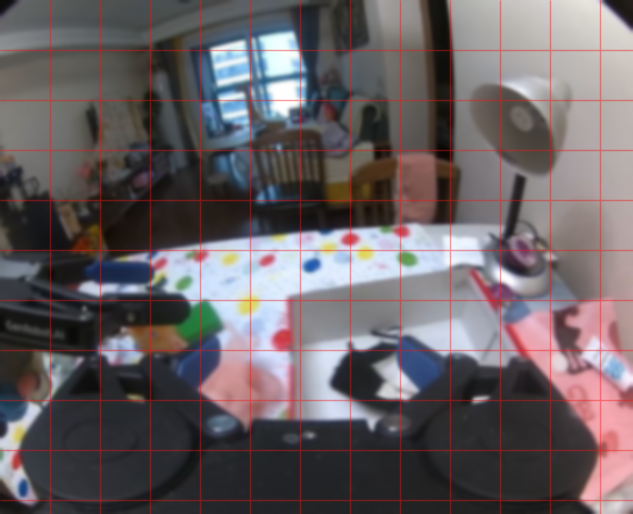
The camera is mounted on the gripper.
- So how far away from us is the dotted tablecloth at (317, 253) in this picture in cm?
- 66.5 centimeters
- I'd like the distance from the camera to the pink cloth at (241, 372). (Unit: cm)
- 32.9 centimeters
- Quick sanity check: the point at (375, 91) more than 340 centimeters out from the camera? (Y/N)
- N
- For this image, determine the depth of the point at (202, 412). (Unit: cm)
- 5.8 centimeters
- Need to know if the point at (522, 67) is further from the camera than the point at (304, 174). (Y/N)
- N
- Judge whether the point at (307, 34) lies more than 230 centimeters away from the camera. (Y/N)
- Y
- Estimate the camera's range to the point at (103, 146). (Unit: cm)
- 275.3 centimeters
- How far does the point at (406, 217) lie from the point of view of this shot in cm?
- 112.9 centimeters
